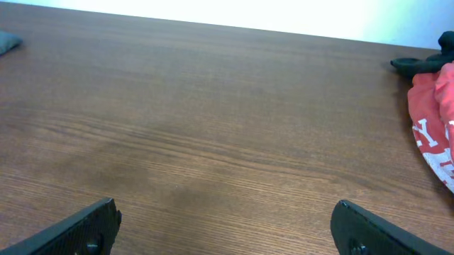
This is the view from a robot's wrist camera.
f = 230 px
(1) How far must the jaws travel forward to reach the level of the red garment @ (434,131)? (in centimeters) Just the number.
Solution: 20
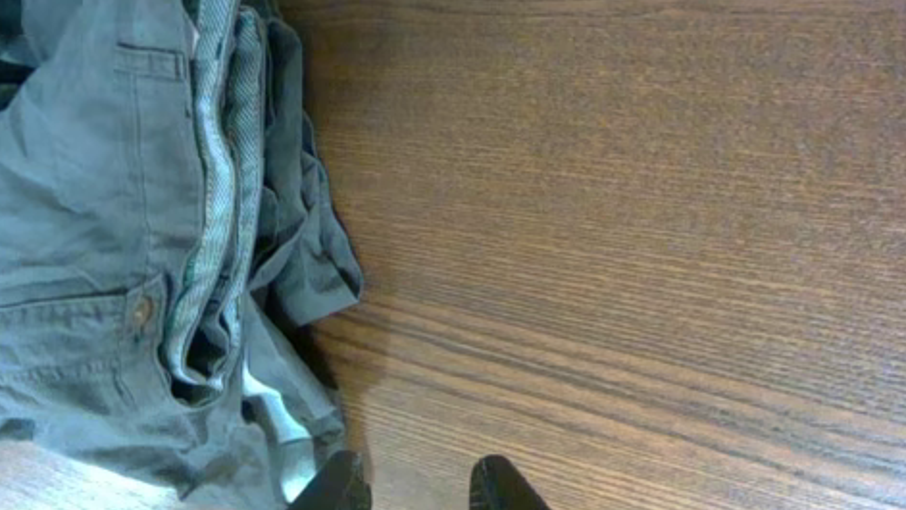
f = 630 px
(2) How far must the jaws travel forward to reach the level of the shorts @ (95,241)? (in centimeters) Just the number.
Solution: 18
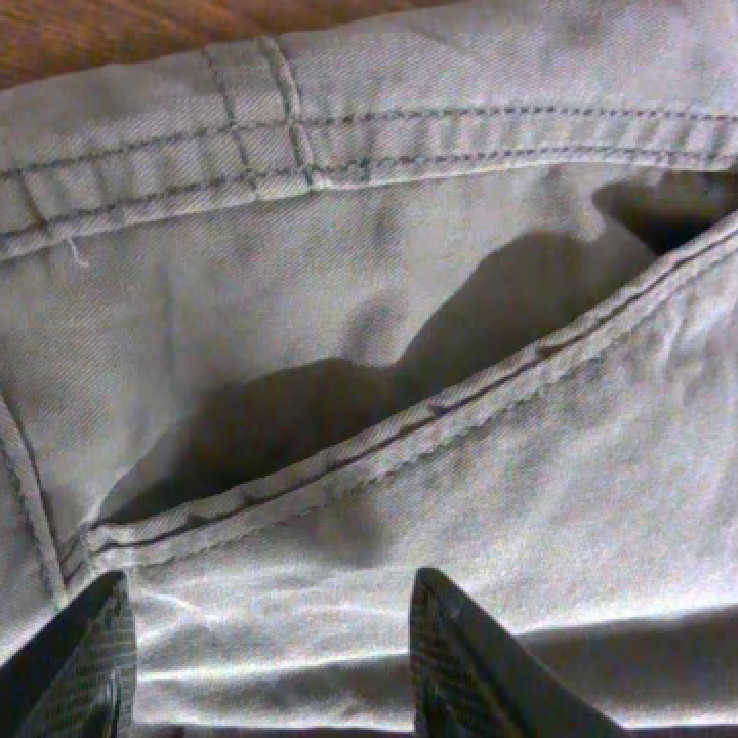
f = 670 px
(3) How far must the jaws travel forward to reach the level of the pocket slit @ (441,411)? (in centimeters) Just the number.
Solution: 2
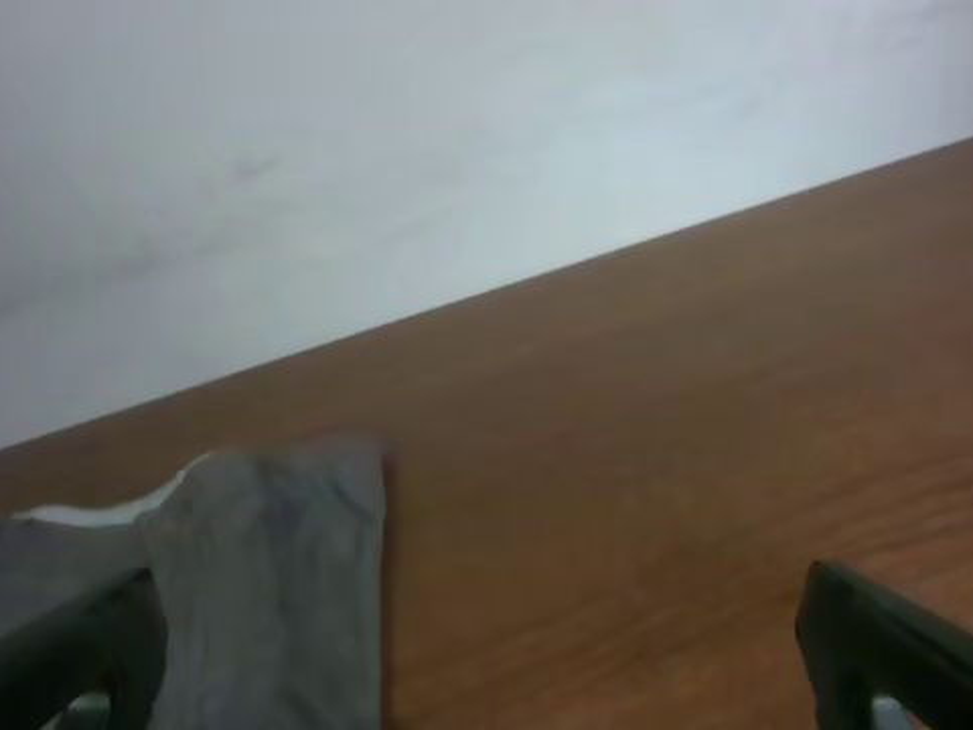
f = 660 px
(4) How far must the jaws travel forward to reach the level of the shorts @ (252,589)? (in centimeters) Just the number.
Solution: 15
